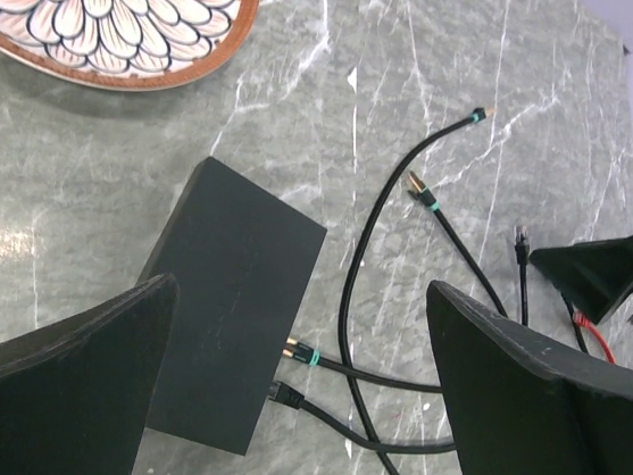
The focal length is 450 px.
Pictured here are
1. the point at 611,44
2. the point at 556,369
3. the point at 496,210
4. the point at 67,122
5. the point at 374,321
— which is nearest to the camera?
the point at 556,369

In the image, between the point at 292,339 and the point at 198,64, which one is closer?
the point at 198,64

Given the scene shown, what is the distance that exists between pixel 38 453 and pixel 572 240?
2.058 feet

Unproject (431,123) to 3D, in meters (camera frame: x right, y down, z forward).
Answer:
(0.115, -0.114, 0.444)

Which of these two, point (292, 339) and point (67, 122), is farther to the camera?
point (292, 339)

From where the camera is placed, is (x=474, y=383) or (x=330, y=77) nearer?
(x=474, y=383)

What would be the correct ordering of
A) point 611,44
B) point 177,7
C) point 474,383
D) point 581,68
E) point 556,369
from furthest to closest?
1. point 611,44
2. point 581,68
3. point 177,7
4. point 474,383
5. point 556,369

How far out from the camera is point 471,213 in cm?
46.1

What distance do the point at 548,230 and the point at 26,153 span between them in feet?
1.764

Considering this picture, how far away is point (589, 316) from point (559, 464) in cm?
32.8

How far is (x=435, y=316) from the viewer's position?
0.451 feet

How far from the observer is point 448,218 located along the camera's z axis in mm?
440

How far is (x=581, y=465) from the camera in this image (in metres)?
0.063

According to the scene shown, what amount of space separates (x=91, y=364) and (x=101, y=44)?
9.27 inches

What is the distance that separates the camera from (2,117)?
9.49 inches

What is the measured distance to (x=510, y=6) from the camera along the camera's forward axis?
56.2cm

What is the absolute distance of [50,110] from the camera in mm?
255

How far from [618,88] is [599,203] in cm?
24.0

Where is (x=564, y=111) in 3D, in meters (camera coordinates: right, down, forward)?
(0.342, -0.174, 0.607)

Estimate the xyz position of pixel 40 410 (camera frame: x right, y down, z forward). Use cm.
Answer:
(-4.9, 3.1, 7.9)

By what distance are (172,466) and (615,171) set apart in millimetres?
728

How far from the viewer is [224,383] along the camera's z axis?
26.7 centimetres

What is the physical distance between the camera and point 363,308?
0.366m
